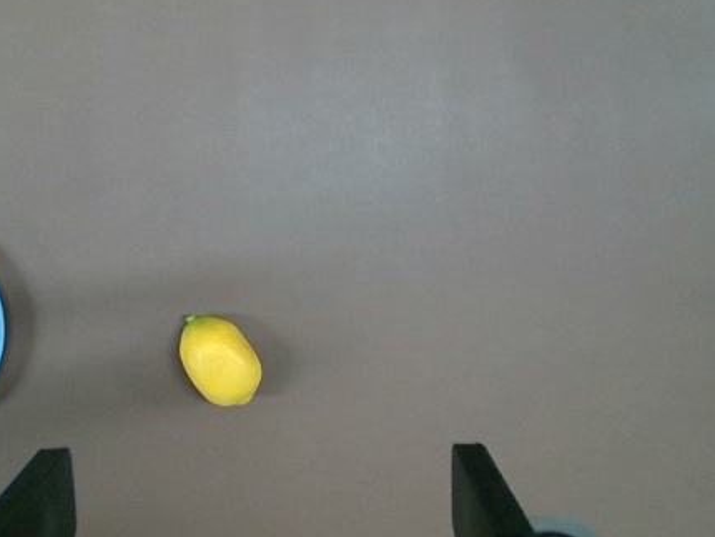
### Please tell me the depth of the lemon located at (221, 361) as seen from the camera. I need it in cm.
55.6cm

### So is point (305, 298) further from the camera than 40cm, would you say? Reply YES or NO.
YES

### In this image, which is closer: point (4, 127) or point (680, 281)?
point (4, 127)

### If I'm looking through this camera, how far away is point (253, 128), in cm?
59.5cm

